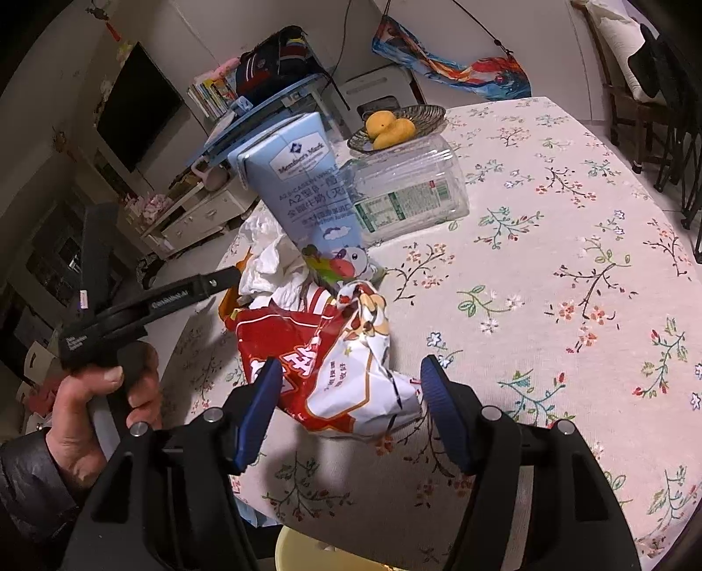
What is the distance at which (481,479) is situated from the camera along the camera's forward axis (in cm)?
4.7

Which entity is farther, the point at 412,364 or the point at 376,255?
the point at 376,255

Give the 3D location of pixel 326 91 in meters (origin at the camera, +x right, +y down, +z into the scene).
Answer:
(-0.109, -0.914, 0.962)

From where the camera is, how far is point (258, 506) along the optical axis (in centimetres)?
12.0

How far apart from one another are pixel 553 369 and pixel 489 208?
132 millimetres

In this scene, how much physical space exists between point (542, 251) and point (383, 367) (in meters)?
0.123

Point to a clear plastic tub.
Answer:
(408, 193)

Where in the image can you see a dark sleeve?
(31,483)

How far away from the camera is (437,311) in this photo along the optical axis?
0.153 meters

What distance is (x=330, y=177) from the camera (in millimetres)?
126

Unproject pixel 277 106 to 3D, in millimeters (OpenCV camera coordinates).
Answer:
(-294, -756, 869)

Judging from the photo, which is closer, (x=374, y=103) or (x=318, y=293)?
(x=318, y=293)

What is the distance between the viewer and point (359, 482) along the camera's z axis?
10.9 cm

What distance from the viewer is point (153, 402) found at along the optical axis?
15.6cm

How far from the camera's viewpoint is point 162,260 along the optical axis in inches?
93.62

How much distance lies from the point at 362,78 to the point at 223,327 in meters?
1.163

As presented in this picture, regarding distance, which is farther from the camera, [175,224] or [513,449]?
[175,224]

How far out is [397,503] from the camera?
95mm

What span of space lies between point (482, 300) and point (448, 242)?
0.058 meters

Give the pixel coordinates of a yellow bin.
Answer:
(303,551)

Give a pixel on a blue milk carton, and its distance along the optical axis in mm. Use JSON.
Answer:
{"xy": [303, 185], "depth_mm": 123}
